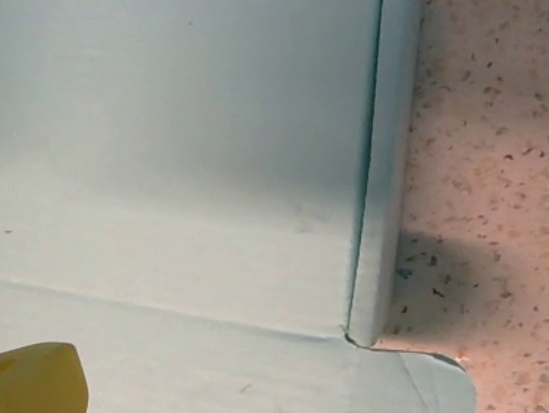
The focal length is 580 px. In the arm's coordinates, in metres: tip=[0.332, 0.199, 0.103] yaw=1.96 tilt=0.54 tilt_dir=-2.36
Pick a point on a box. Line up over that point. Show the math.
Box: pixel (151, 108)
Spot straight below the gripper: (431, 274)
Error right in the image ≈ -0.074 m
Error up in the image ≈ 0.052 m
Image right, in the arm's axes = (cos(yaw), sin(yaw)) = (cos(1.96), sin(1.96)) = (-0.379, 0.925)
Image up, in the arm's axes = (-sin(yaw), cos(yaw)) = (-0.925, -0.379)
Move = error right · image right + error up · image up = -0.074 · (-0.379, 0.925) + 0.052 · (-0.925, -0.379) = (-0.020, -0.088) m
Target = tip + move = (0.332, 0.199) + (-0.020, -0.088) = (0.312, 0.111) m
Distance to move = √((-0.020)² + (-0.088)²) = 0.090 m
Already lined up (within 0.02 m)? 0.090 ≥ 0.02, so no
